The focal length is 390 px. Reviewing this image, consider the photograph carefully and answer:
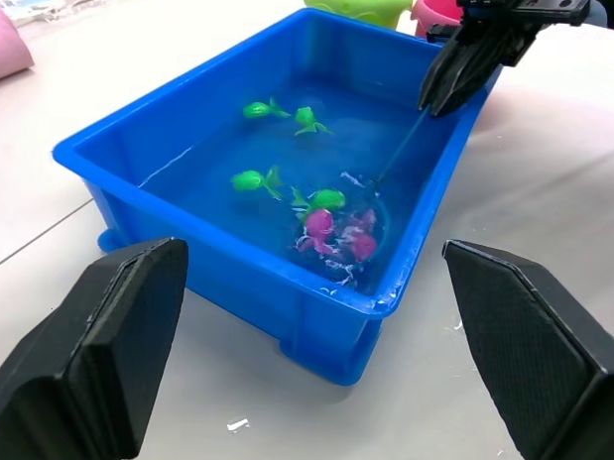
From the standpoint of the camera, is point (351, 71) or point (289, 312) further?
point (351, 71)

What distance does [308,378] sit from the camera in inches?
8.77

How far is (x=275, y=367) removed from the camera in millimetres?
225

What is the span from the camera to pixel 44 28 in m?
0.526

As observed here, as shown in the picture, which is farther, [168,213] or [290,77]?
[290,77]

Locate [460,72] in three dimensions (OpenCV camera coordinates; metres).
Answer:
(0.103, -0.106, 0.262)

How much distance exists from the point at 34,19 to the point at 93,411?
657 millimetres

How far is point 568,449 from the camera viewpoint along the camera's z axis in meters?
0.062

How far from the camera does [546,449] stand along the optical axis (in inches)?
2.55

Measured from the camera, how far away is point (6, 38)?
1.375 feet

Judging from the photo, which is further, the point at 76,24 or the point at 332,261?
the point at 76,24

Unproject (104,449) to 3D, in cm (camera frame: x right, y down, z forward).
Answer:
(-3.3, 3.6, 6.3)

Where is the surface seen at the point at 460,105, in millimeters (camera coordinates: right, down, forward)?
(108, -87, 274)

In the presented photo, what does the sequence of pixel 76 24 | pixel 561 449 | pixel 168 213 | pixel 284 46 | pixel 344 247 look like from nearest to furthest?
pixel 561 449, pixel 168 213, pixel 344 247, pixel 284 46, pixel 76 24

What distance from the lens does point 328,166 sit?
1.065 ft

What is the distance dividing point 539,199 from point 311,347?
0.858 ft

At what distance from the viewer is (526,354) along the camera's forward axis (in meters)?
0.069

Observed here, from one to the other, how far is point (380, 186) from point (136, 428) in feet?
0.872

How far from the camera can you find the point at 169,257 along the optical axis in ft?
0.282

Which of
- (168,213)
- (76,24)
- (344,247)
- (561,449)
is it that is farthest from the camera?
(76,24)

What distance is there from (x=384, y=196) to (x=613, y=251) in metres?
0.193

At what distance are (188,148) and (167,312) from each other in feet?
0.772

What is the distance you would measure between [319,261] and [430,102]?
0.473ft
